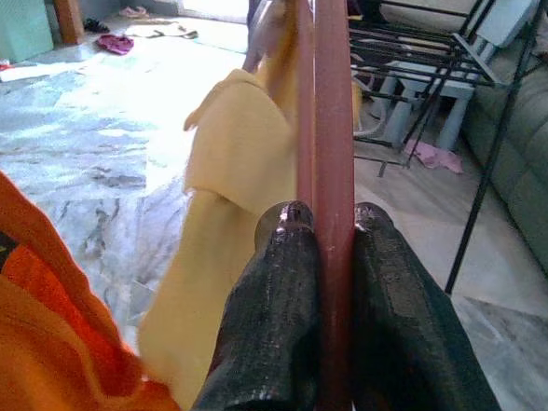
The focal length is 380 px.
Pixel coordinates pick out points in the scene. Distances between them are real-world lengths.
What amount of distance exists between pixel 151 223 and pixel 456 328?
109.6 cm

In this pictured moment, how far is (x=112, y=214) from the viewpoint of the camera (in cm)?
109.7

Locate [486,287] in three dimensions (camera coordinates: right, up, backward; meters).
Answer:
(0.600, -0.231, -1.045)

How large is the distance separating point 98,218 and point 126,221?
0.079m

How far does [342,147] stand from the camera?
8.7cm

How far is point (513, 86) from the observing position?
0.758 metres

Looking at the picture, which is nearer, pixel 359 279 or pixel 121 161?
pixel 359 279

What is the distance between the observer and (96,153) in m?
1.304

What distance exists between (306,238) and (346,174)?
2.0 cm

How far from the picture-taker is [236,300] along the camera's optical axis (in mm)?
65

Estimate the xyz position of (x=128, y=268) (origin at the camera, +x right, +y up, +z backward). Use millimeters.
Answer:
(-370, -161, -967)

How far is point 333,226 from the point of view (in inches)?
3.09

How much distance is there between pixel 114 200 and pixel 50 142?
1.336 feet

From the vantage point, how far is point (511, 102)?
77.8 centimetres

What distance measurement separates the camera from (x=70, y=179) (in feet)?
3.917

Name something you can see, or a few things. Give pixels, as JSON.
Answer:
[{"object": "pink hanger bar", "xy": [330, 151]}]

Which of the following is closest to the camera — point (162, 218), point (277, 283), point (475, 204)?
point (277, 283)

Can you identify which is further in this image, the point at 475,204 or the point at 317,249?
the point at 475,204
